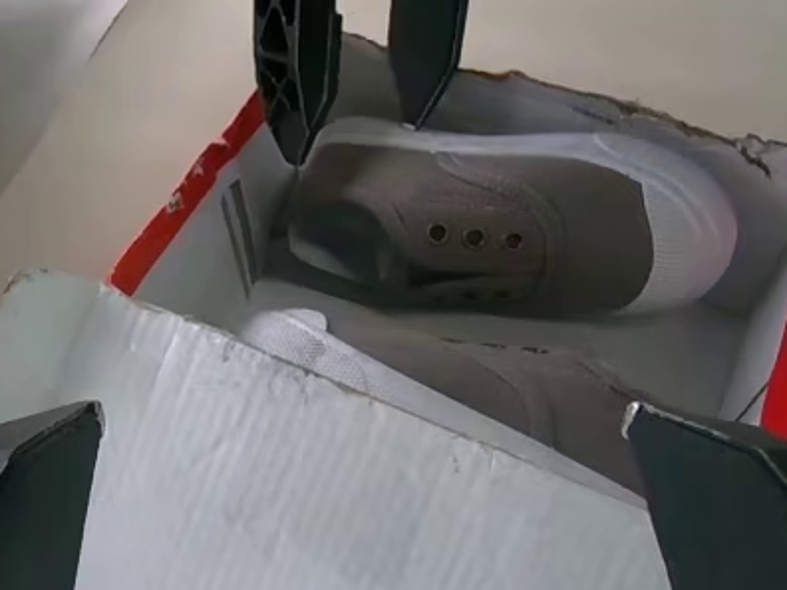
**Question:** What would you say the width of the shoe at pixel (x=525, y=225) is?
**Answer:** 6.4cm.

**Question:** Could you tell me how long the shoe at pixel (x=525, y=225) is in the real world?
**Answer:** 15.7cm.

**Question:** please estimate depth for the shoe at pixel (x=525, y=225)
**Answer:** 26.4cm.

